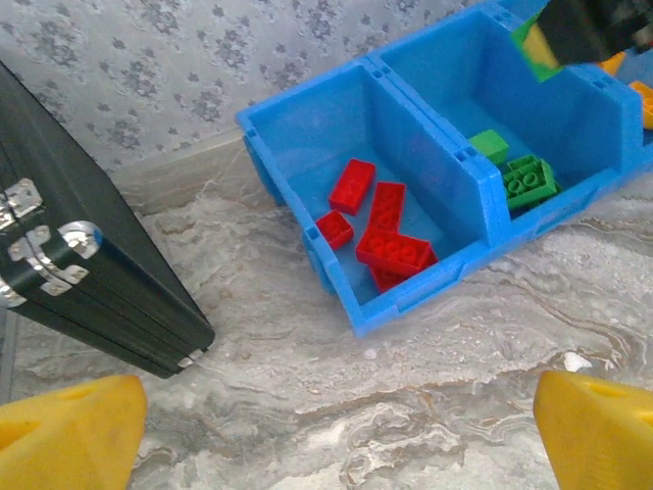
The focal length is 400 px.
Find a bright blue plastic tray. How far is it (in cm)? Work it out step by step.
Pixel: (402, 107)
Opposite edges: (395, 43), (513, 248)
Apparent span = √((513 - 395)² + (248 - 43)²) = 237 px
Actual span ≈ 24.6 cm
Distance = focal length × actual span / apparent span = 400 × 24.6 / 237 = 41.5 cm
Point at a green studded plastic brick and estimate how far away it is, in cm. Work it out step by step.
Pixel: (486, 142)
Opposite edges: (480, 134), (504, 158)
Apparent span = √((504 - 480)² + (158 - 134)²) = 34 px
Actual span ≈ 3.8 cm
Distance = focal length × actual span / apparent span = 400 × 3.8 / 34 = 44.7 cm
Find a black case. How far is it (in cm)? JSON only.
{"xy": [85, 273], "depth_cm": 23.1}
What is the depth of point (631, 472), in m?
0.064
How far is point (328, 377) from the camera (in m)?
0.372
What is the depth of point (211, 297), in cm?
43.0
